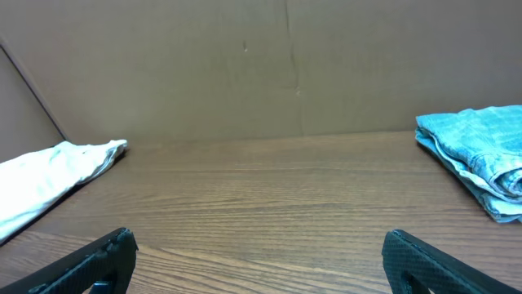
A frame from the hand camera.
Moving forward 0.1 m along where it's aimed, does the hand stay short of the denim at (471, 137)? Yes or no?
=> Yes.
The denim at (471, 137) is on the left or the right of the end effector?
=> right
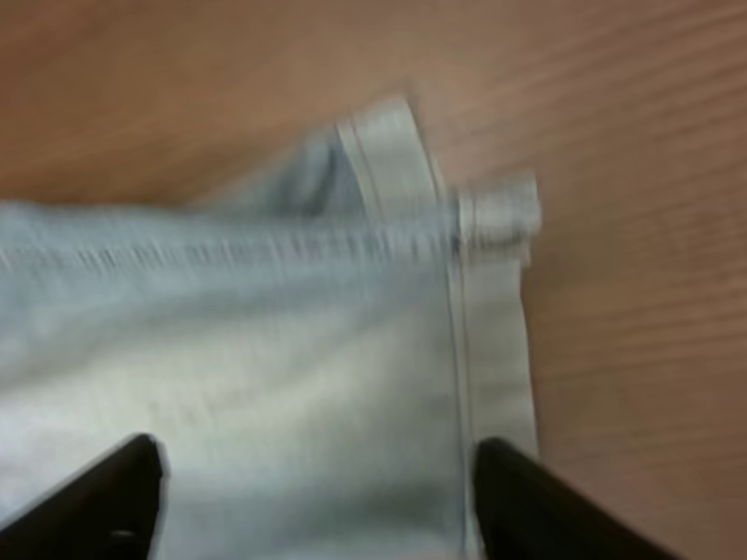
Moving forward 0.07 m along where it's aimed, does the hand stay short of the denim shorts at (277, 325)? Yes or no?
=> Yes.
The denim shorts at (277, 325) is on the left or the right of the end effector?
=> left
